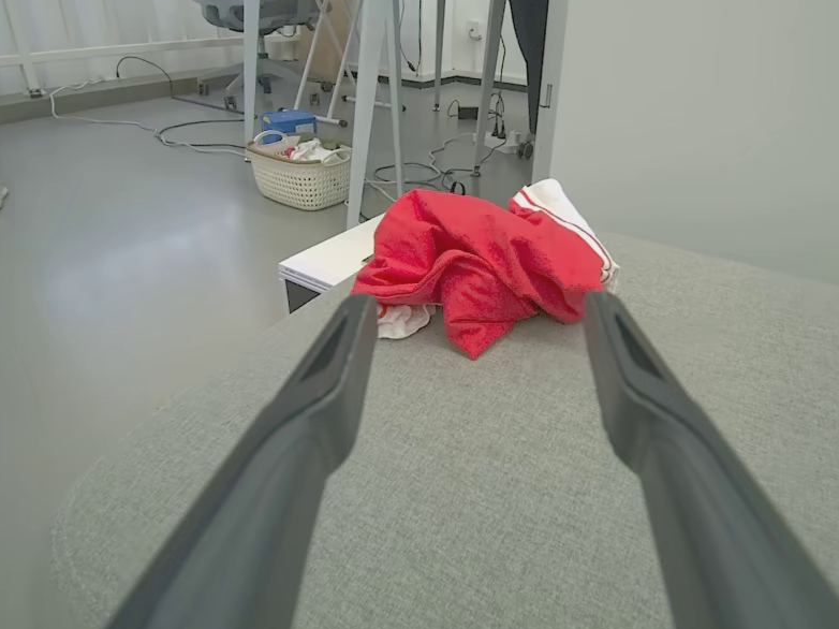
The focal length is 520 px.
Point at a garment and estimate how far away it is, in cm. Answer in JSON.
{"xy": [483, 265], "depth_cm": 34.5}
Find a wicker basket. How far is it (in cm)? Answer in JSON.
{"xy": [302, 173], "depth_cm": 142.4}
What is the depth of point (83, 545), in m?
0.26
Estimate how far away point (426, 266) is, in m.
0.38
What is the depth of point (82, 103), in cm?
244.8
